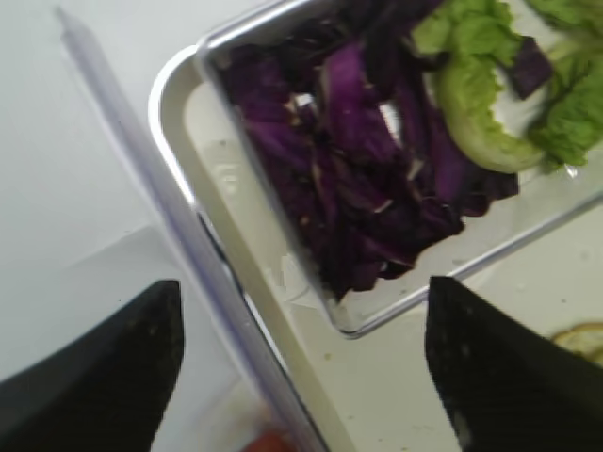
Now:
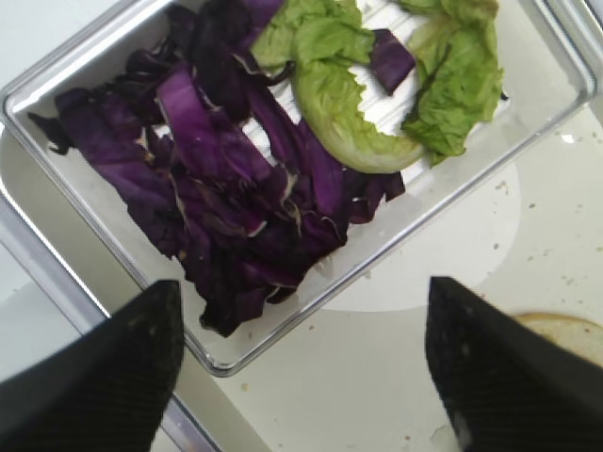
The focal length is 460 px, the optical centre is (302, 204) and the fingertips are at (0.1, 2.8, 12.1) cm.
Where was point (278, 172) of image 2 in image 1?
[405, 156]
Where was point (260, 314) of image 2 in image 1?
[372, 287]
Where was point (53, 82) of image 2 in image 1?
[238, 30]
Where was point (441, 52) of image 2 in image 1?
[580, 67]
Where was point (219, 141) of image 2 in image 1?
[361, 117]
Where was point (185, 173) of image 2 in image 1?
[327, 142]
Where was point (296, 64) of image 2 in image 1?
[450, 56]
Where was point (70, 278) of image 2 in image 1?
[199, 227]
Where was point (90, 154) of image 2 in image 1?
[248, 110]
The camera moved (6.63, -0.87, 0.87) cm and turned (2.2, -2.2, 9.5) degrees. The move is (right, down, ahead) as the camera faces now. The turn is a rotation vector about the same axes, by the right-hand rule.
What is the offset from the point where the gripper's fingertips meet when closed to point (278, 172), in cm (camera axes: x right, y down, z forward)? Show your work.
Same point in image 1: (405, 156)
Lens distortion: small
With the camera's turn undone = (405, 156) rotated by (-2.2, 2.2, -9.5) degrees = (415, 155)
Parallax in x = 415 - 278 = 137 px
Pixels from centre = 415 - 302 = 113 px
Depth = (focal length * move right - pixels from centre * move ahead) / parallax = (460 * 6.63 - 113 * 0.87) / 137 = (3049.8 - 98.31) / 137 = 2951.49 / 137 = 21.5 cm
Right of the camera = (x - centre x) * depth / focal length = (278 - 302) * 21.5 / 460 = -1.1 cm
Down from the camera = (y - centre y) * depth / focal length = (172 - 204) * 21.5 / 460 = -1.5 cm
From the fingertips = (right, down, depth) - fingertips = (-1.1, -1.5, 21.5) - (0.1, 2.8, 12.1) = (-1.2, -4.3, 9.4) cm
Would the fingertips close on that exact spot? no
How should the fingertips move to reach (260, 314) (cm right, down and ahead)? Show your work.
Same point in image 1: (372, 287)
Lens distortion: small
With the camera's turn undone = (372, 287) rotated by (-2.2, 2.2, -9.5) degrees = (405, 292)
Parallax in x = 405 - 260 = 145 px
Pixels from centre = 405 - 302 = 103 px
Depth = (focal length * move right - pixels from centre * move ahead) / parallax = (460 * 6.63 - 103 * 0.87) / 145 = (3049.8 - 89.61) / 145 = 2960.19 / 145 = 20.4 cm
Right of the camera = (x - centre x) * depth / focal length = (260 - 302) * 20.4 / 460 = -1.9 cm
Down from the camera = (y - centre y) * depth / focal length = (314 - 204) * 20.4 / 460 = 4.9 cm
From the fingertips = (right, down, depth) - fingertips = (-1.9, 4.9, 20.4) - (0.1, 2.8, 12.1) = (-2.0, 2.1, 8.3) cm
Would the fingertips close on that exact spot? no
